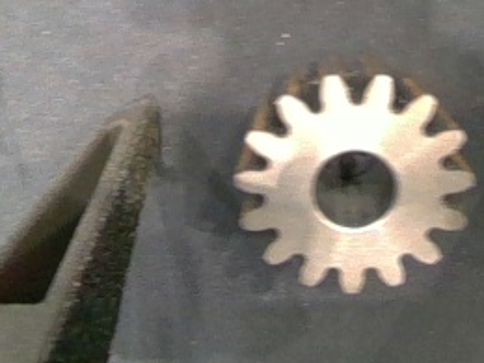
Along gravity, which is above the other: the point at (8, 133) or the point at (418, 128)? The point at (418, 128)
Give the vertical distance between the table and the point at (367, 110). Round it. 2 cm
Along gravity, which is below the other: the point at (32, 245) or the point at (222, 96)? The point at (222, 96)
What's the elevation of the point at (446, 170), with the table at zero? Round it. 2 cm
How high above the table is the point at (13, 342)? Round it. 7 cm
